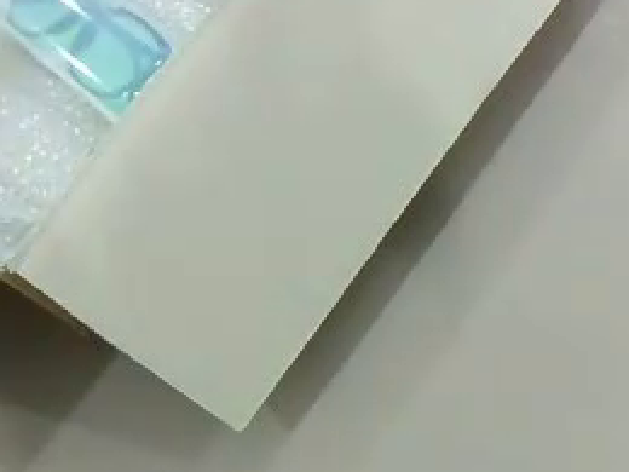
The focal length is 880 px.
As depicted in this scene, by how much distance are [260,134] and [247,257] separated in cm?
5.7

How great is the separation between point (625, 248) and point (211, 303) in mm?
205

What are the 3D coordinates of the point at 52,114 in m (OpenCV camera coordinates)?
(-0.159, -0.076, 0.515)

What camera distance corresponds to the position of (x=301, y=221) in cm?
40.0

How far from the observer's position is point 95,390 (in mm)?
449

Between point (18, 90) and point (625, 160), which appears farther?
point (18, 90)

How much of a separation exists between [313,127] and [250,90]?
0.034 meters

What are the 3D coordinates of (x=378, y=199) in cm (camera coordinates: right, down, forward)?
(3.0, -1.7, 40.8)

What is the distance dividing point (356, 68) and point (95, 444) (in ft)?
0.758

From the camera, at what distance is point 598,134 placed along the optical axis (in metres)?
0.446

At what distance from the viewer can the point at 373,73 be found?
16.36 inches

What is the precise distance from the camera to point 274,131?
15.87 inches

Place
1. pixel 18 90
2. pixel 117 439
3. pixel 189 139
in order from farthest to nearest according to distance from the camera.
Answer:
pixel 18 90 → pixel 117 439 → pixel 189 139

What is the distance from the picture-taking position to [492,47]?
16.95 inches

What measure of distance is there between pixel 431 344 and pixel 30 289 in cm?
19.8

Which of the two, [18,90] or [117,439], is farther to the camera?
[18,90]

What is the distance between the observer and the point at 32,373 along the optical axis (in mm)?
461

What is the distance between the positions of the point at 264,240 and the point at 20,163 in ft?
0.637

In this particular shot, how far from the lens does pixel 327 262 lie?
40.0 cm

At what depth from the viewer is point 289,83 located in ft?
1.335

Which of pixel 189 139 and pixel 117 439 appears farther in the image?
pixel 117 439

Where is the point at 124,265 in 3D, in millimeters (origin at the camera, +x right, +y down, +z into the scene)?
(-84, 12, 383)

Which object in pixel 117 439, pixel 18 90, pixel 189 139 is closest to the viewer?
pixel 189 139
